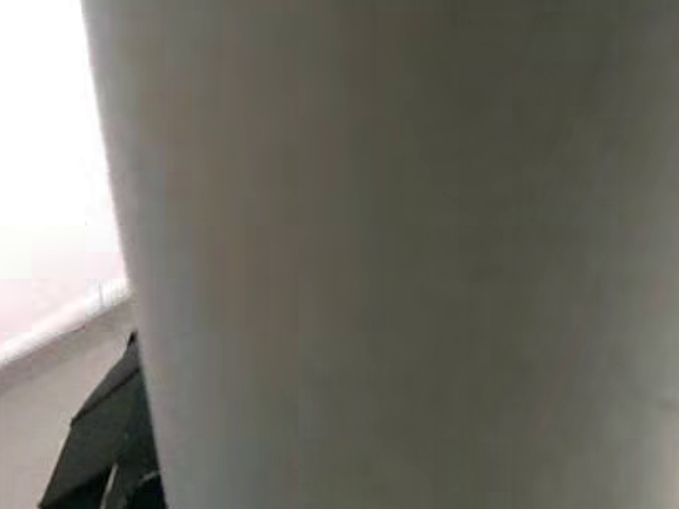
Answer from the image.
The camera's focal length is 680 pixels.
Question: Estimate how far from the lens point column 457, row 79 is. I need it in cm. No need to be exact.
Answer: 4 cm

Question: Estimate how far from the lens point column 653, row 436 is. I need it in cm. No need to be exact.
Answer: 6 cm

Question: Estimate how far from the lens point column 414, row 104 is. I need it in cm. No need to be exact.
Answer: 4 cm

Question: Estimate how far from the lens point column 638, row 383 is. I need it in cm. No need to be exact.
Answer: 5 cm

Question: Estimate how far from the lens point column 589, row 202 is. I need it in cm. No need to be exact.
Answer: 4 cm

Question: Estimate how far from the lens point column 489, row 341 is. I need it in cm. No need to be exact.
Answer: 5 cm

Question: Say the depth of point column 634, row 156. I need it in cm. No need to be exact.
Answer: 4 cm

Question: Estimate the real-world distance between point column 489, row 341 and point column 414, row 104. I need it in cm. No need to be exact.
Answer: 2 cm

